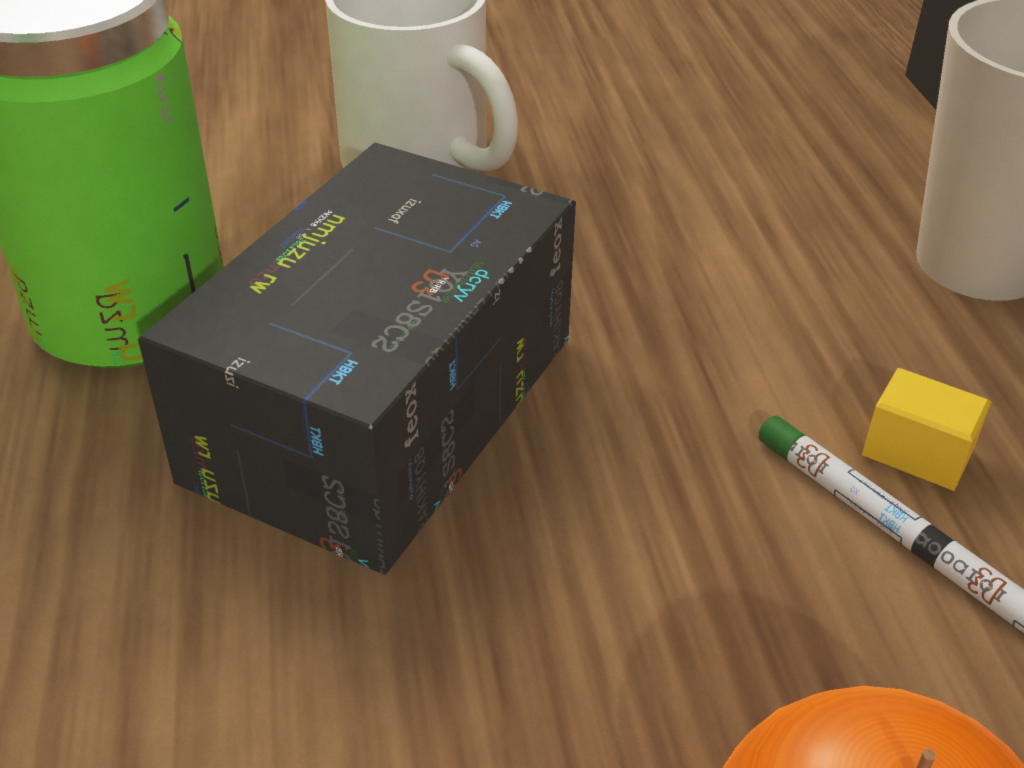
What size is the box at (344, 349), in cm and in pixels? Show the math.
True size ≈ 14.6 cm
Endpoints: (224, 505), (481, 173)
Size in pixels = √((481 − 224)² + (505 − 173)²) = 420 px
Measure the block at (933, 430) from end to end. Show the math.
True size ≈ 3.3 cm
Endpoints: (875, 409), (974, 446)
Size in pixels = √((974 − 875)² + (446 − 409)²) = 106 px
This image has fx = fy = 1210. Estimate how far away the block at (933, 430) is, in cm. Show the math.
Distance from the camera = focal length × true size ÷ size in pixels = 1210 × 3.3 ÷ 106 = 37.7 cm
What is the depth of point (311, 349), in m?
0.358
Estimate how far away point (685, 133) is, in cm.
58.2
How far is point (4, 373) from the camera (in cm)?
44.5
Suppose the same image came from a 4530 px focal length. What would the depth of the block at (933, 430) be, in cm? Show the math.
Distance from the camera = focal length × true size ÷ size in pixels = 4530 × 3.3 ÷ 106 = 141.0 cm
